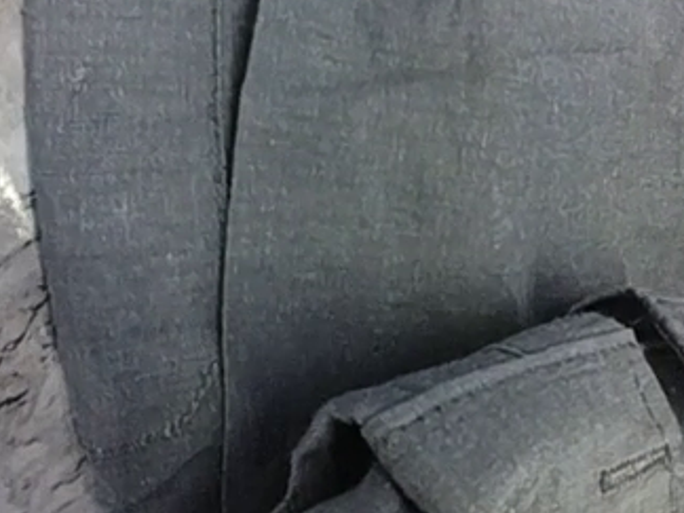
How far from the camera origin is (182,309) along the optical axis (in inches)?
4.65

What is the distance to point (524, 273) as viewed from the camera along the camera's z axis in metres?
0.160

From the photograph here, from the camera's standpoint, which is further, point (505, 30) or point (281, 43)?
point (505, 30)

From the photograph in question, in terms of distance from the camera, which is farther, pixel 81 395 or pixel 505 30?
pixel 505 30

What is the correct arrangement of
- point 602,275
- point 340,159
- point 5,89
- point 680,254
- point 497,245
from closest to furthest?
point 5,89, point 340,159, point 497,245, point 602,275, point 680,254

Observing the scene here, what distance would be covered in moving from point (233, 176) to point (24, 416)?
55 mm

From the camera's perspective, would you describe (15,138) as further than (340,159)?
No

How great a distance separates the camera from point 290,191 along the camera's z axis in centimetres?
12.3

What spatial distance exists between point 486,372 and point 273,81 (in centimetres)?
5.9

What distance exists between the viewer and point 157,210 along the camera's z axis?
11.3cm

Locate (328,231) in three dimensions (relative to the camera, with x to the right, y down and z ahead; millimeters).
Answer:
(-2, -5, 129)

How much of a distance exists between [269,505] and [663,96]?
0.523 ft

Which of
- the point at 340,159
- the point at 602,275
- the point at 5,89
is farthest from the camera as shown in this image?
the point at 602,275

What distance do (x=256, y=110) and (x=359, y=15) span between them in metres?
0.025

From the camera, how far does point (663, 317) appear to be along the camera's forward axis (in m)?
0.125

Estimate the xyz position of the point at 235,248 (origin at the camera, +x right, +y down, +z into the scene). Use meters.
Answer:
(-0.018, -0.001, 0.120)

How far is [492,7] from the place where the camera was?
5.40 inches

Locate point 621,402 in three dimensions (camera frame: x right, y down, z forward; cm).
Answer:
(4.4, 2.4, 10.6)

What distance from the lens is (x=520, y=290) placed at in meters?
0.159

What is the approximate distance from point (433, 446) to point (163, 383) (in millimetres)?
49

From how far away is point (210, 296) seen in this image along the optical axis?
0.394ft

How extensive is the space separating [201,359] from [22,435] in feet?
0.116

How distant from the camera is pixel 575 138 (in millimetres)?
166
